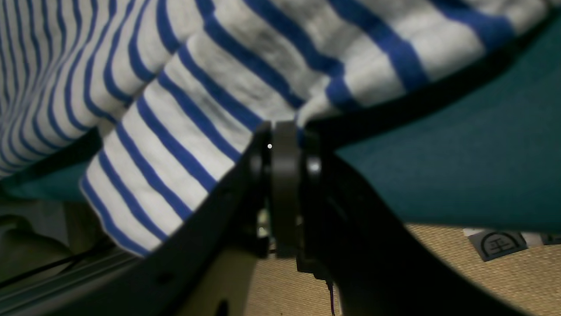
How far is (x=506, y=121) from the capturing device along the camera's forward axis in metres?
0.082

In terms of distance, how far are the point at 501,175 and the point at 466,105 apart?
21 millimetres

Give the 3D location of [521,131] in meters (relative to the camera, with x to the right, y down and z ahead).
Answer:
(0.063, -0.007, 0.081)

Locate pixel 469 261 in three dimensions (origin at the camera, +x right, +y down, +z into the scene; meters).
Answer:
(0.444, 0.244, 0.728)

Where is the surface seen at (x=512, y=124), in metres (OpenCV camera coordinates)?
(0.061, -0.009, 0.081)

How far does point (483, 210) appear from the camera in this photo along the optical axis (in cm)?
8.9

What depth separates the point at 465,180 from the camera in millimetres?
89

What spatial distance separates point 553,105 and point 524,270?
80.1 centimetres

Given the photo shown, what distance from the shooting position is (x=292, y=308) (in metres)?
1.055

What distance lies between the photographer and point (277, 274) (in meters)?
1.072

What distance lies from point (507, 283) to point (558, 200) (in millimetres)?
802

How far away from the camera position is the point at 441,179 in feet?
0.304

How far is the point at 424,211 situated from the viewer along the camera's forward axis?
97mm

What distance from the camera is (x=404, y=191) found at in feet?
0.324

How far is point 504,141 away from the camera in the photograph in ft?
0.272
